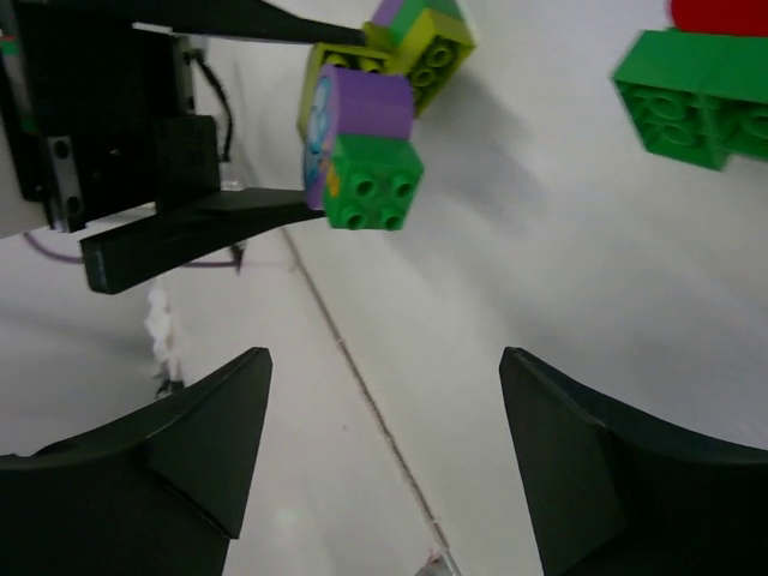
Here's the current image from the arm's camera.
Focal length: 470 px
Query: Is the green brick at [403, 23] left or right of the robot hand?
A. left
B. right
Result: B
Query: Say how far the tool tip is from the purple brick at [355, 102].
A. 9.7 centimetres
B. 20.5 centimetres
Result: A
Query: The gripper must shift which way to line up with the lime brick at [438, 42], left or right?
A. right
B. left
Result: A
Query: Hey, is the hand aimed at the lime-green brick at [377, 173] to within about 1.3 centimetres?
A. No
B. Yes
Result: A
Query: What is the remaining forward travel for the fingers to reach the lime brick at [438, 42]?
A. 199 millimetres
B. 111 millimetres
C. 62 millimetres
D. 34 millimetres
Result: A
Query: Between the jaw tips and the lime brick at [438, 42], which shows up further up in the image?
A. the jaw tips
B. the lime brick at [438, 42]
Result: B
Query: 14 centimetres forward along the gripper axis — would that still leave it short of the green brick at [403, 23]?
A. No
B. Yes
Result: B
